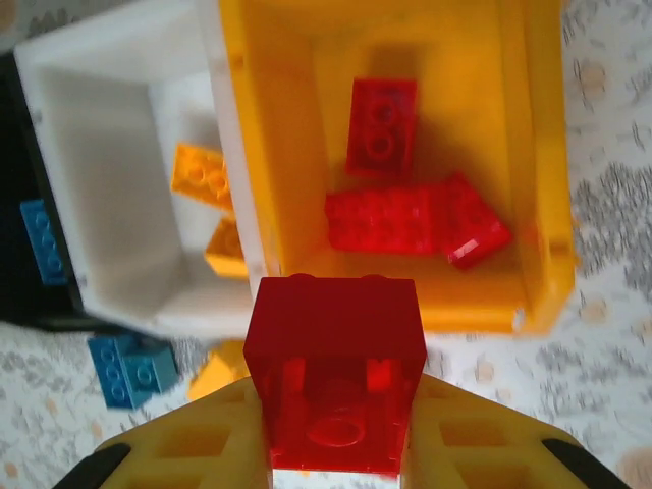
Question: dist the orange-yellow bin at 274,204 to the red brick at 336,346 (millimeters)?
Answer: 111 mm.

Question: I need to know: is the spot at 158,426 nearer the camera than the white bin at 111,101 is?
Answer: Yes.

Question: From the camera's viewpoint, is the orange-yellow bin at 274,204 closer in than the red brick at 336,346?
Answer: No.

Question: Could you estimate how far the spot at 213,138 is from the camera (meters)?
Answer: 0.260 m.

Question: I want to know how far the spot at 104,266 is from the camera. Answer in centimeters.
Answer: 22.8 cm.

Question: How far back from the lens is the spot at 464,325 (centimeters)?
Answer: 19.6 cm.

